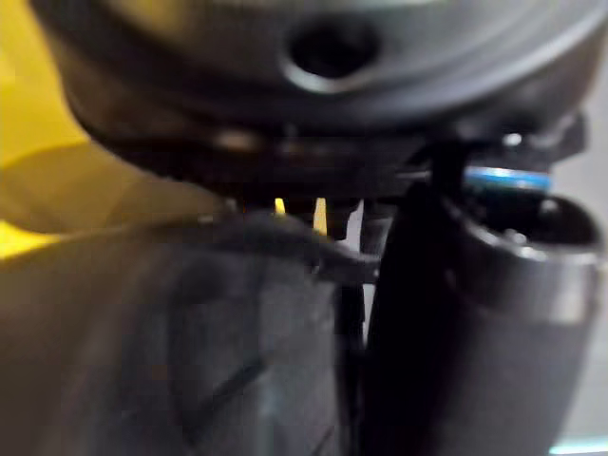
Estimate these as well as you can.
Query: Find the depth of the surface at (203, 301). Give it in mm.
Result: I'd say 69 mm.
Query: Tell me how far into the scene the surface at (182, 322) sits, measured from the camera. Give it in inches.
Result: 2.5 in or so.
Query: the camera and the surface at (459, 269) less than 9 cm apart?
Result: Yep
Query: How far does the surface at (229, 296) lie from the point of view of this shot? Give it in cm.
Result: I'd say 7.4 cm.
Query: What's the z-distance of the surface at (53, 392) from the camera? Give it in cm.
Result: I'd say 4.9 cm.
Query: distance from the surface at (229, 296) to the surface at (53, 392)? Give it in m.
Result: Roughly 0.036 m.
